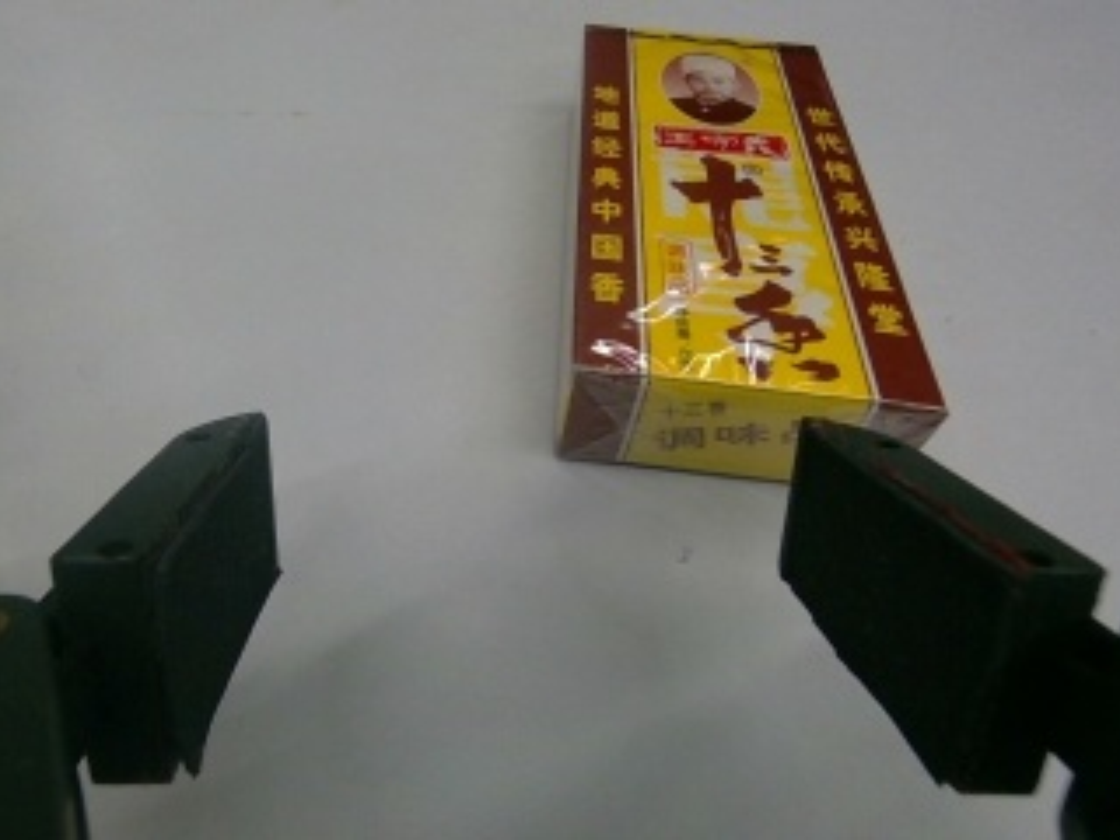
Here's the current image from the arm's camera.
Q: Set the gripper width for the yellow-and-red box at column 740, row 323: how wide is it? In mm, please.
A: I'd put it at 59 mm.
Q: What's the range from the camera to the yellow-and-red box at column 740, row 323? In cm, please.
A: Depth: 12.7 cm.
